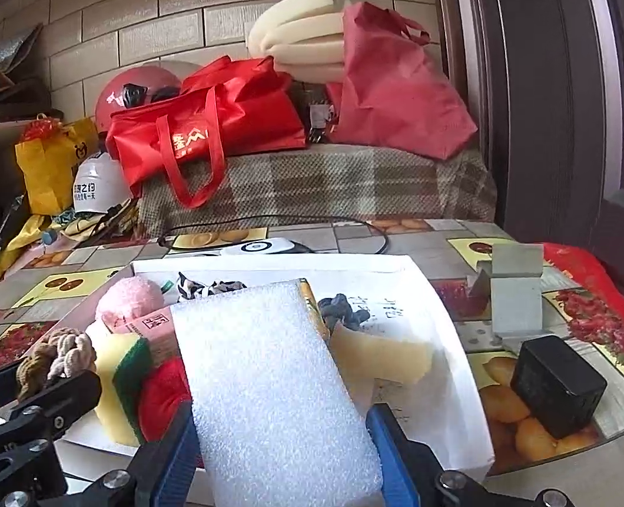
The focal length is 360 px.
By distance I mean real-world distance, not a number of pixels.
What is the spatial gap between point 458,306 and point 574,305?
138 millimetres

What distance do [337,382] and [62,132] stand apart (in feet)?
3.326

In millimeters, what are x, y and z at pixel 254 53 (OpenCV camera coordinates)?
(-117, -454, 723)

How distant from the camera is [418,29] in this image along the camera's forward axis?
80.6cm

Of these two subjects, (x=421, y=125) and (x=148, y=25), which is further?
(x=148, y=25)

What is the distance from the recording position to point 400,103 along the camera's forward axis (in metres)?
0.623

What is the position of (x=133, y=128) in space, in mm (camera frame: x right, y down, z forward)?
(-360, -275, 665)

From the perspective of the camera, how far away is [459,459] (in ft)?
0.514

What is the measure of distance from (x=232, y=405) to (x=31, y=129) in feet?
3.177

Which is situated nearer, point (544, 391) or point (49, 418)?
point (49, 418)

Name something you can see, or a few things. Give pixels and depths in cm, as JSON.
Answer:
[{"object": "white foam block", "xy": [272, 388], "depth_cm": 10.7}, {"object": "yellow-green sponge", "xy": [119, 382], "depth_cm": 15.9}, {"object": "black adapter", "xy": [557, 385], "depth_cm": 17.5}]

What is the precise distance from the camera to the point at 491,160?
28.06 inches

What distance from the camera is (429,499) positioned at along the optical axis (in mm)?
65

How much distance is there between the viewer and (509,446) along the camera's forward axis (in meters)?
0.174

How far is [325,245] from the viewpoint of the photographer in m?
0.517

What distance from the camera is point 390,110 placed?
62.8cm

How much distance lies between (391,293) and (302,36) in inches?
23.78

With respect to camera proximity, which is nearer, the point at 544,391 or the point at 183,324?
the point at 183,324
